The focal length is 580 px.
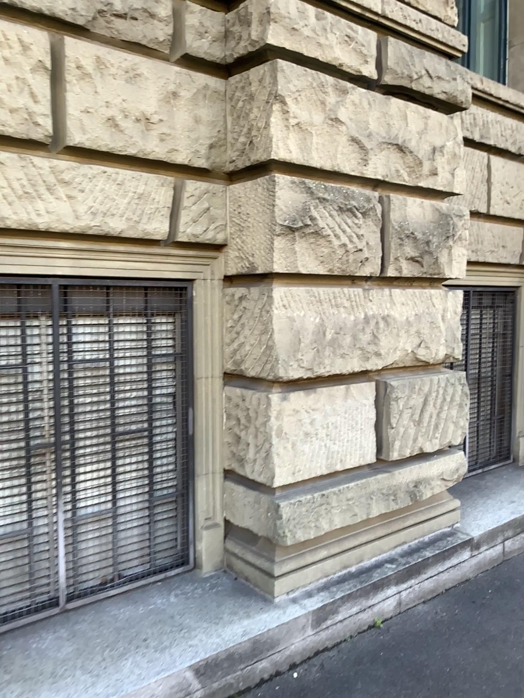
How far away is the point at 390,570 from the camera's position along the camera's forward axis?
315 centimetres

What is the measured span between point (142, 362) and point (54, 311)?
0.50 m

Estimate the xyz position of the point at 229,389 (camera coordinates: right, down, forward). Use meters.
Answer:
(-0.16, 0.24, 2.84)

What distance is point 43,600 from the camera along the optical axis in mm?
2668

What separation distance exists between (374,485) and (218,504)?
2.76 feet

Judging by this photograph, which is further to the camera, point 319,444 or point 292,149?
point 319,444

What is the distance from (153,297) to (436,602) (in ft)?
7.62

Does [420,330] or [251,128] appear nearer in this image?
[251,128]

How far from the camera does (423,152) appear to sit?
3.30m

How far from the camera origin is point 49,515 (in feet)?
8.77

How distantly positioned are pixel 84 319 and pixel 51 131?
0.84 meters

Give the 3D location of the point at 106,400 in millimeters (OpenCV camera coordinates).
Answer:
(-754, 291, 2828)

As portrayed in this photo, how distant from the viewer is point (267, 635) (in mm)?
2564

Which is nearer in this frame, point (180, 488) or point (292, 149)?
point (292, 149)

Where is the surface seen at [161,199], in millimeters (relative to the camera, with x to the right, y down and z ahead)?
(-461, -658, 2678)

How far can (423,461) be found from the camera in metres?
3.40

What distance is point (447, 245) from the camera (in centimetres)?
341

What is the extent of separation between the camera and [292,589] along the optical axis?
2854 millimetres

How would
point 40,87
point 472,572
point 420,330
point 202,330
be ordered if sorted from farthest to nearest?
1. point 472,572
2. point 420,330
3. point 202,330
4. point 40,87

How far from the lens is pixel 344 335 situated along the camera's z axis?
9.75 feet

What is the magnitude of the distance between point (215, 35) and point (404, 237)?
1411 mm

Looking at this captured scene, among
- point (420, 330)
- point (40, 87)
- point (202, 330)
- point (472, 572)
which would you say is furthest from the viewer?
point (472, 572)

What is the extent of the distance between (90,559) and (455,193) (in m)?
2.86
